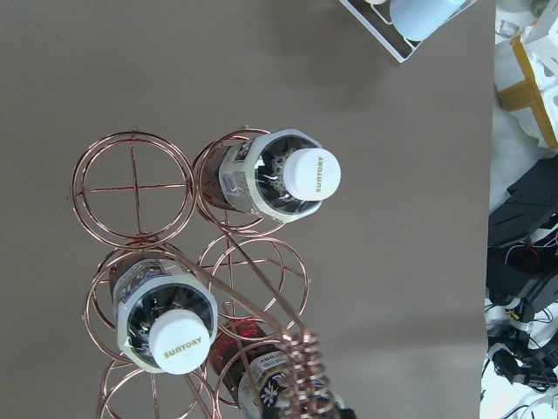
Compute the depth of the surface at (191, 103) in camera coordinates.
59.0 cm, roughly.
How much distance separates the camera from the surface at (57, 314)?
Around 56.7 cm.
Is the camera more than 100 cm away from the surface at (9, 24)? (Y/N)
N
Please report the distance between the lens and the surface at (113, 225).
The camera is 57.8 cm from the surface at (113, 225).
What's the spatial distance between the surface at (90, 405) and the surface at (100, 125)?
That's roughly 40.0 cm.
At what distance from the camera does the surface at (10, 330) appear?
Somewhere near 55.4 cm.
